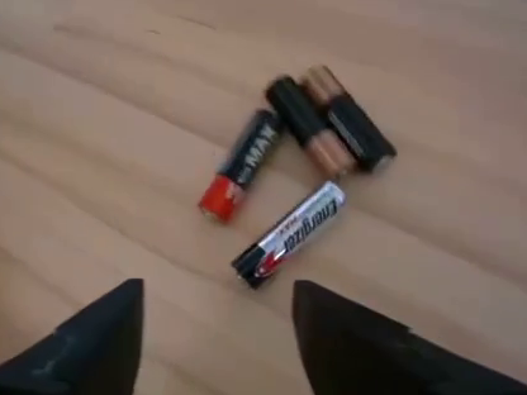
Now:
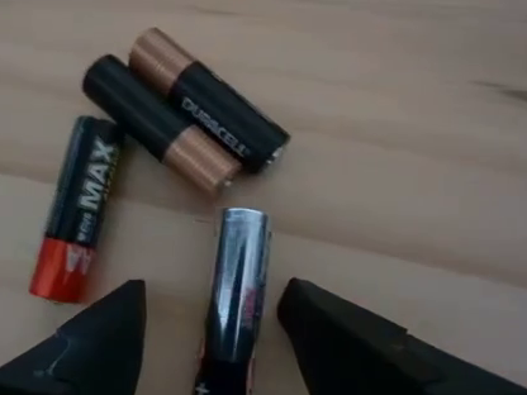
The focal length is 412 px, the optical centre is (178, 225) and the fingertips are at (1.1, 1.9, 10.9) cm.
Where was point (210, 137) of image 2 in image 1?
[340, 139]
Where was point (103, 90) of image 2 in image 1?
[277, 96]
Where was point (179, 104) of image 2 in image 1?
[325, 115]
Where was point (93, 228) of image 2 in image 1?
[248, 177]
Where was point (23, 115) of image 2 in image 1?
[219, 101]
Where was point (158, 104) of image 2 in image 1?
[312, 112]
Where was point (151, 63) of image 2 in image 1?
[315, 87]
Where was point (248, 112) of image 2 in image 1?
[372, 129]
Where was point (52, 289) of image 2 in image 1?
[214, 206]
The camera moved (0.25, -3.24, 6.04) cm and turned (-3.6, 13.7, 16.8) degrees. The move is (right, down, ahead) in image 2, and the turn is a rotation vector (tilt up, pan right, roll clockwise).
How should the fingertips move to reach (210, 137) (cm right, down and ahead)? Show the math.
In image 1: (340, 139)
Lens distortion: small
Without the rotation = (340, 139) rotated by (3.6, -13.7, -16.8) degrees = (204, 89)
Disparity in y = 89 - 137 = -48 px
Pixels from centre = 89 - 225 = -136 px
Depth = (focal length * move down - pixels from centre * move ahead) / disparity = (412 * (-3.24) - (-136) * 6.04) / (-48) = (-1334.88 - (-821.44)) / (-48) = -513.44 / (-48) = 10.7 cm
Right of the camera = (x - centre x) * depth / focal length = (210 - 178) * 10.7 / 412 = 0.8 cm
Down from the camera = (y - centre y) * depth / focal length = (137 - 225) * 10.7 / 412 = -2.3 cm
From the fingertips = (right, down, depth) - fingertips = (0.8, -2.3, 10.7) - (1.1, 1.9, 10.9) = (-0.3, -4.2, -0.2) cm
Would the fingertips close on that exact spot? no
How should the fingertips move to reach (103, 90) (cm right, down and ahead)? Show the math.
In image 1: (277, 96)
Lens distortion: small
Without the rotation = (277, 96) rotated by (3.6, -13.7, -16.8) degrees = (134, 61)
Disparity in x = 134 - 103 = 31 px
Pixels from centre = 134 - 178 = -44 px
Depth = (focal length * move right - pixels from centre * move ahead) / disparity = (412 * 0.25 - (-44) * 6.04) / 31 = (103 - (-265.76)) / 31 = 368.76 / 31 = 11.9 cm
Right of the camera = (x - centre x) * depth / focal length = (103 - 178) * 11.9 / 412 = -2.2 cm
Down from the camera = (y - centre y) * depth / focal length = (90 - 225) * 11.9 / 412 = -3.9 cm
From the fingertips = (right, down, depth) - fingertips = (-2.2, -3.9, 11.9) - (1.1, 1.9, 10.9) = (-3.3, -5.8, 1.0) cm
Would the fingertips close on that exact spot? no
